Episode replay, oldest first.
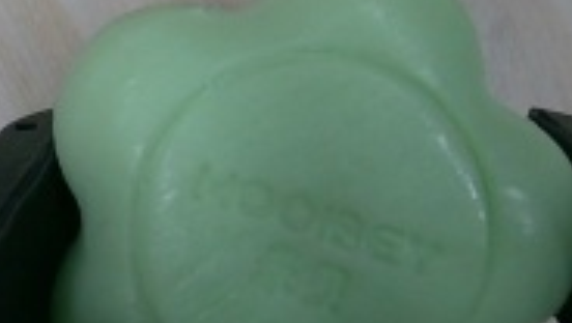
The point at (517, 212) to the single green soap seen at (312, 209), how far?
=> 2 cm.
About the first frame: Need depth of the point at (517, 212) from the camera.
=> 7 cm.
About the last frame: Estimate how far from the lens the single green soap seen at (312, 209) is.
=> 7 cm.
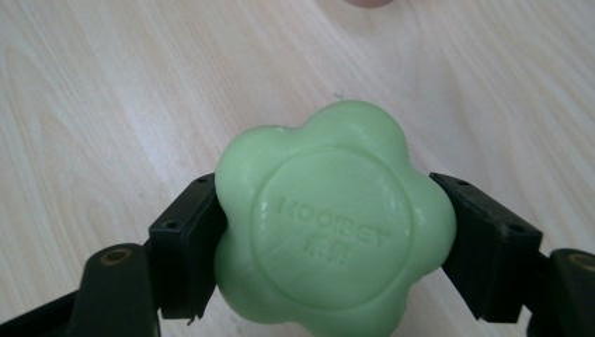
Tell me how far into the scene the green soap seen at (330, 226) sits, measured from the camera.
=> 7 cm.
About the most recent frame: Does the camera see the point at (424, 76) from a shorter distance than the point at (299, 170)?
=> No.
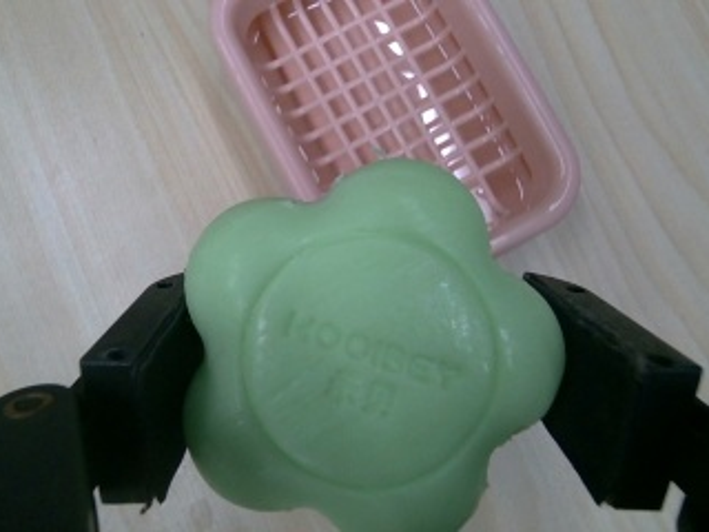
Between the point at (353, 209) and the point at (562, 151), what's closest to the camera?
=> The point at (353, 209).
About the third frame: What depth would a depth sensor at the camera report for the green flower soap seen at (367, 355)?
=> 7 cm.
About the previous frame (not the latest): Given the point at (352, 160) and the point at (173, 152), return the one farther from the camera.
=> The point at (173, 152).
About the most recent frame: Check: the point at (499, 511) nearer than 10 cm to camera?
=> No.
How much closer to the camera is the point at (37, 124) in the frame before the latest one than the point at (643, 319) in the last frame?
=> 3 cm.
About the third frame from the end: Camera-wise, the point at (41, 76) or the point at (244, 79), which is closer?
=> The point at (244, 79).
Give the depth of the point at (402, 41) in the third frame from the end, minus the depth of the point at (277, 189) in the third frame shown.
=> -11 cm.
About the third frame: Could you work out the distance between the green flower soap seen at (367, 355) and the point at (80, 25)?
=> 19 cm.
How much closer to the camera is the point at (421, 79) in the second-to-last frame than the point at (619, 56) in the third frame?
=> 5 cm.
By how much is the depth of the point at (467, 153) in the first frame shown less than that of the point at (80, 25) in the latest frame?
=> 11 cm.
